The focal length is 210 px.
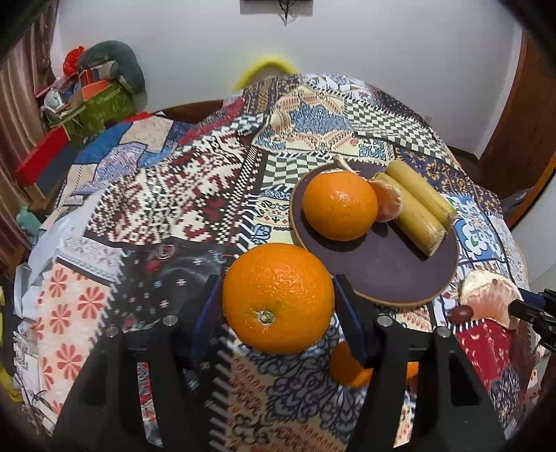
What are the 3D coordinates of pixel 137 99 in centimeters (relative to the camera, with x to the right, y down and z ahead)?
(-102.4, -90.4, 109.6)

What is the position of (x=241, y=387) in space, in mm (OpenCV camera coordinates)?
(-24, 107, 109)

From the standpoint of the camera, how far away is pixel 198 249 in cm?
16.9

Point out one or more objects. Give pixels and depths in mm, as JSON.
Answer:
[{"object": "dark plate", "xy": [389, 271], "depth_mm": 175}]

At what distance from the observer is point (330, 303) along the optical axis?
100mm

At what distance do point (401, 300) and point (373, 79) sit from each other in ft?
4.947

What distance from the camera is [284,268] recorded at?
0.099 m

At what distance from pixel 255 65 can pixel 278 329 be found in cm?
141.6

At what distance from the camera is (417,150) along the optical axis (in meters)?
0.331

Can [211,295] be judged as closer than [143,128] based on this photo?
Yes

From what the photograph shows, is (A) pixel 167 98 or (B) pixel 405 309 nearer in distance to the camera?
(B) pixel 405 309

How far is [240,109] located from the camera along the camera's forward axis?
457 millimetres

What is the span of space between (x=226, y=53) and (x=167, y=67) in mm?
406

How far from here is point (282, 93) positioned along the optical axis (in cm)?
45.0

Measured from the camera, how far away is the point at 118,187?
235 millimetres

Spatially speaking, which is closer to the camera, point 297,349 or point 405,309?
point 297,349

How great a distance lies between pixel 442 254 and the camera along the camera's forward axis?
0.582 feet

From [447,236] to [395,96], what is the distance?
1513 millimetres
